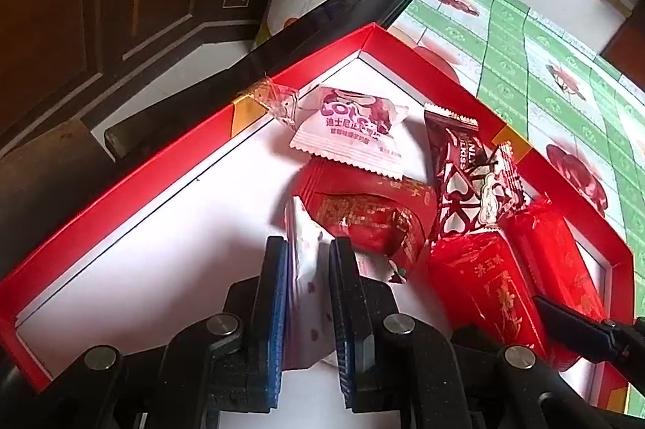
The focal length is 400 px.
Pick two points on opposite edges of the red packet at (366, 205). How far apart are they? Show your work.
Actual size ≈ 6.2 cm
Edge pixels: (300, 173), (426, 235)
Size in pixels = √((426 − 300)² + (235 − 173)²) = 140 px
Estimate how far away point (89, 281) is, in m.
0.12
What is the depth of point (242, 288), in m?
0.10
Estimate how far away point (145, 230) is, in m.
0.14
